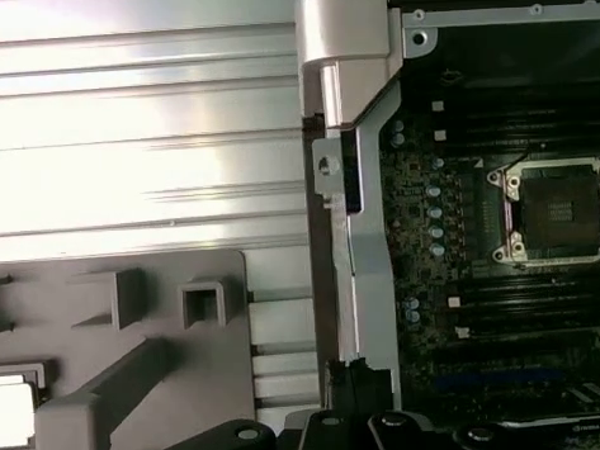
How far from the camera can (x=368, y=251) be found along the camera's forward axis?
0.21m

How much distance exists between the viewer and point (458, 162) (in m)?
0.35

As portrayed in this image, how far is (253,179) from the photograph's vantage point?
0.37m

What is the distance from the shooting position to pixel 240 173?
1.229ft

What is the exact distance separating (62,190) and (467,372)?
32.3cm

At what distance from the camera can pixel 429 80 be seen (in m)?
0.33

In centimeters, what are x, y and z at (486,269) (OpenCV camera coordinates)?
(13.3, 3.2, 35.3)

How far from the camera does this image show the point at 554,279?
0.35 m

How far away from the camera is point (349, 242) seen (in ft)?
0.71

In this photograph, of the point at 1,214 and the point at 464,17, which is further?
the point at 1,214

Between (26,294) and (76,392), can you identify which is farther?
(26,294)

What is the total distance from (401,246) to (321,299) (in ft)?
0.22

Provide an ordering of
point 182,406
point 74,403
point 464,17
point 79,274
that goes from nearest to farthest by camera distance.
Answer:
point 464,17
point 74,403
point 79,274
point 182,406

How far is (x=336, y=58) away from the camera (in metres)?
0.21

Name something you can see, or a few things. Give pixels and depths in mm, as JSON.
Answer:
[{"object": "cpu", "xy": [3, 411], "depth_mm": 358}, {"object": "grey fixture", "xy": [109, 326], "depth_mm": 360}]

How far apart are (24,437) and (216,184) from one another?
0.22 metres

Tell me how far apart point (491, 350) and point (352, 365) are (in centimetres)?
22.3

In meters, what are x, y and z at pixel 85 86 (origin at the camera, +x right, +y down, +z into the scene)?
(-0.158, -0.102, 0.376)
